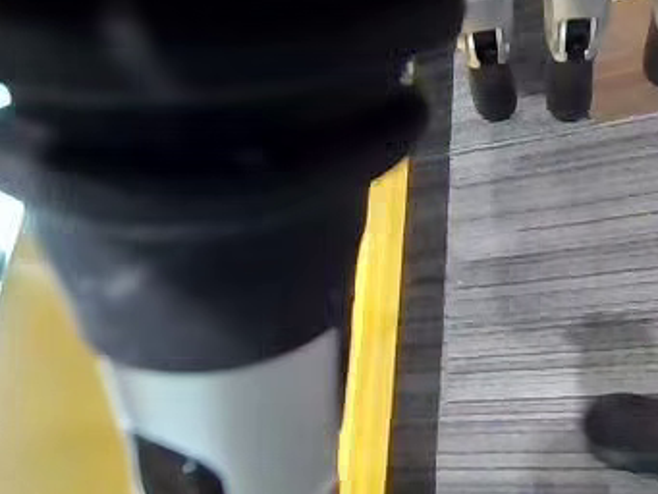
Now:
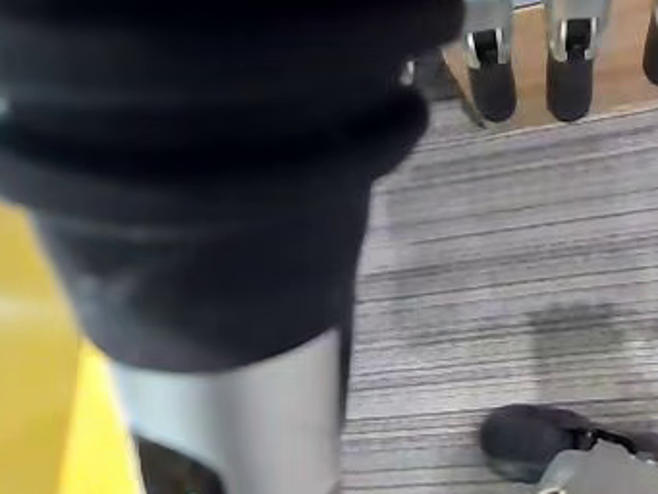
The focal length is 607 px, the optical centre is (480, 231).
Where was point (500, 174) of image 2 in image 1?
[603, 163]
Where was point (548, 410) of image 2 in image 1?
[655, 399]
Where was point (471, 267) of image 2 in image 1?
[574, 255]
